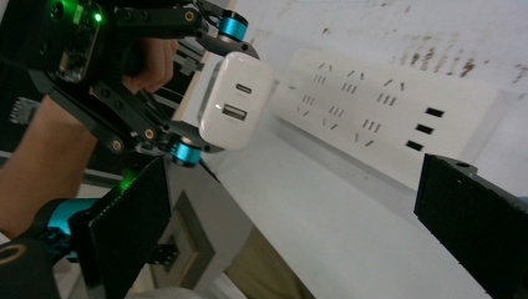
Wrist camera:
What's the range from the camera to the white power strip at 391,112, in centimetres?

That's 22.2 centimetres.

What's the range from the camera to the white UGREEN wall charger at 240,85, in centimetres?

That's 13.2 centimetres.

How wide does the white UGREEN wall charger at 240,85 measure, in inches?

Somewhere near 1.1 inches.

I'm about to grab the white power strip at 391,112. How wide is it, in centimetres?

About 8.6 centimetres across.

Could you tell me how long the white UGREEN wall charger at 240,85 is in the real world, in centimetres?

It measures roughly 4.7 centimetres.

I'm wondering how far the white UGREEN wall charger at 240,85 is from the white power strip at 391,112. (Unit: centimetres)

Approximately 14.7 centimetres.

